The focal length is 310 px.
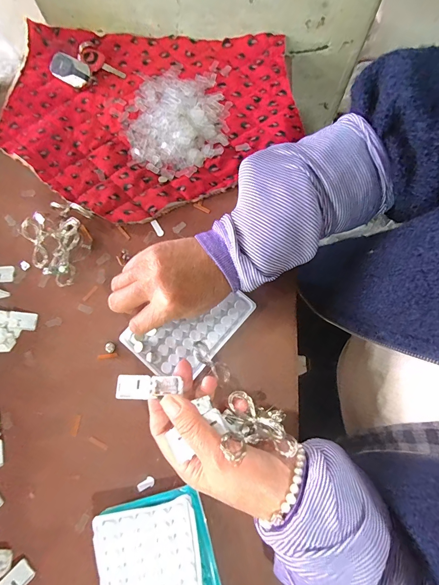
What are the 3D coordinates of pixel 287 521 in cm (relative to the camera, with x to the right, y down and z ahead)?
(4.9, 16.8, 22.5)

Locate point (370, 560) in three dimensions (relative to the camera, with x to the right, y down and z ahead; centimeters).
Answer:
(10.6, 18.8, 21.5)

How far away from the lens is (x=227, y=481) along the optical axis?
229 millimetres

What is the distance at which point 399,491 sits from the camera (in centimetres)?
23.6

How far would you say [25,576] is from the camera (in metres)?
0.294

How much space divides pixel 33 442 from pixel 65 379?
0.229 ft

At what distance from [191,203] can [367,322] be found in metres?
0.245

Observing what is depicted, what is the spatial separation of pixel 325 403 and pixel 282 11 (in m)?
0.617

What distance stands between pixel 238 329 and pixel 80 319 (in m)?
0.185

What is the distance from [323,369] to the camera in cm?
58.4

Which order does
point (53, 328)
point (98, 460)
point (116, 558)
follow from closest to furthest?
point (116, 558) < point (98, 460) < point (53, 328)

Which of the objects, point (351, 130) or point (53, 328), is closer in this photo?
point (351, 130)

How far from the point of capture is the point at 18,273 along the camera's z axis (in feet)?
1.234

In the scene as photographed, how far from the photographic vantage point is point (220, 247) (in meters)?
0.294

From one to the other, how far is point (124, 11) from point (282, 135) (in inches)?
10.74

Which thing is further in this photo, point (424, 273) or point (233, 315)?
point (233, 315)

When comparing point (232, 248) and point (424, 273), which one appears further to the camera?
point (232, 248)

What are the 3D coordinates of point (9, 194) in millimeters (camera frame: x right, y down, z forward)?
(-277, -129, 404)

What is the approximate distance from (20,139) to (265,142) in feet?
1.084

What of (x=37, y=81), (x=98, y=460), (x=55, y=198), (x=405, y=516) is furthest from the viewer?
(x=37, y=81)

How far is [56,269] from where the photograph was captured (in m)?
0.355

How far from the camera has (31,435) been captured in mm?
328

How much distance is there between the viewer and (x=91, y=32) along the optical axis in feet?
1.434
